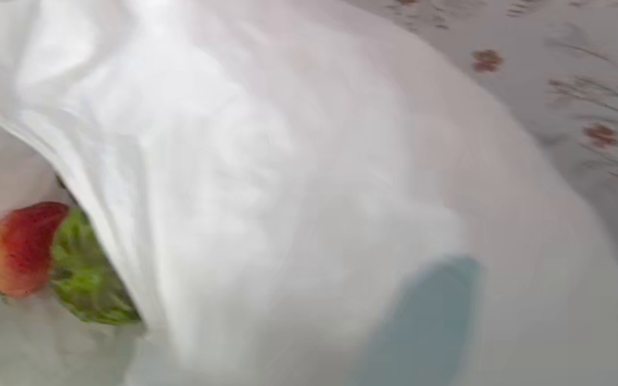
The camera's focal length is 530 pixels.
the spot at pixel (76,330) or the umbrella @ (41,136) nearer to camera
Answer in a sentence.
I can't see the umbrella here.
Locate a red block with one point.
The camera can't see the red block from here.
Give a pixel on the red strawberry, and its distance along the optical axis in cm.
(23,250), 31.6 centimetres
